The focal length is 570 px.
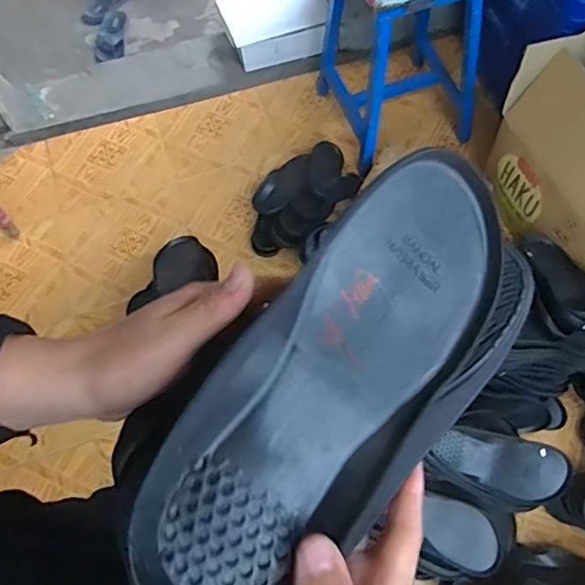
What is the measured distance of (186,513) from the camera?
28.6cm

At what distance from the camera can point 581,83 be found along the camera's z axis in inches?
45.80

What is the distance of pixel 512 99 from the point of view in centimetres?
120.6

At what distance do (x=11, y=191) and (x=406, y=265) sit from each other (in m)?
1.480

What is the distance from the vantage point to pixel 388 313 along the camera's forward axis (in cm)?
31.6

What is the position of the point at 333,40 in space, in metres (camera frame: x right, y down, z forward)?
(0.113, -0.692, 1.531)

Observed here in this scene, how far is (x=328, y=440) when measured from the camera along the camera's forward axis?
0.299 metres

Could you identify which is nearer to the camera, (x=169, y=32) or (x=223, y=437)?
(x=223, y=437)

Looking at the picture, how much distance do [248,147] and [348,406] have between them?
135.6 centimetres

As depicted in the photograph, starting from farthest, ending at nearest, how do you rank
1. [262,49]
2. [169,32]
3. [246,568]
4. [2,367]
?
[169,32], [262,49], [2,367], [246,568]

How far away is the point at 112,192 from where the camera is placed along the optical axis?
1.490m

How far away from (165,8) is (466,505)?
181.8 cm

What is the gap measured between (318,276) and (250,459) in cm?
9.7

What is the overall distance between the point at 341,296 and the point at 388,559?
0.135 metres

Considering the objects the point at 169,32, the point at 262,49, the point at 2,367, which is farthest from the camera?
the point at 169,32

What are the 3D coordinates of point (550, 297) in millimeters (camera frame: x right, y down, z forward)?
(512, 10, 1095)

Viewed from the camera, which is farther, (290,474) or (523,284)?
(523,284)

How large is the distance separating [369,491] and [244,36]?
1.562 metres

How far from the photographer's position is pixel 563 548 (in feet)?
3.596

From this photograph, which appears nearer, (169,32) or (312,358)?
(312,358)

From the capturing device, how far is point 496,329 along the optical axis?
0.320 meters

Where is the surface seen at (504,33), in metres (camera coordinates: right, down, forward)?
(0.512, -0.624, 1.303)

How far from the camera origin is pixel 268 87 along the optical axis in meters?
1.626
